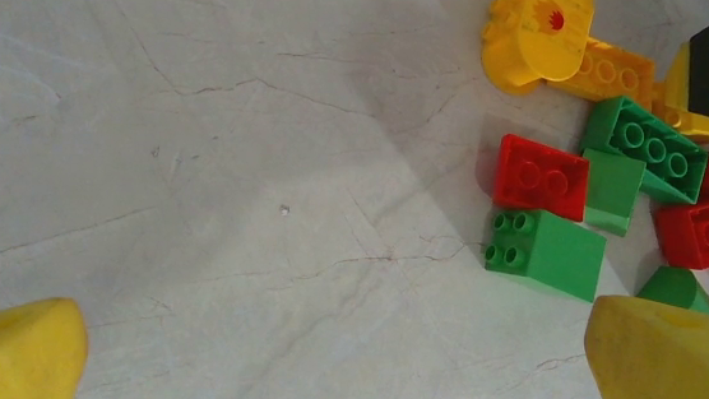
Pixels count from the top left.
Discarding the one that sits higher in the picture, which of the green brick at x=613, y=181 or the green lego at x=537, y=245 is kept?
the green lego
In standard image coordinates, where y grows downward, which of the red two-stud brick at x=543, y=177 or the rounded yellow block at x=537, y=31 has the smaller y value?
the rounded yellow block
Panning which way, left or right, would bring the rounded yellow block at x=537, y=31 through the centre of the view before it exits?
right
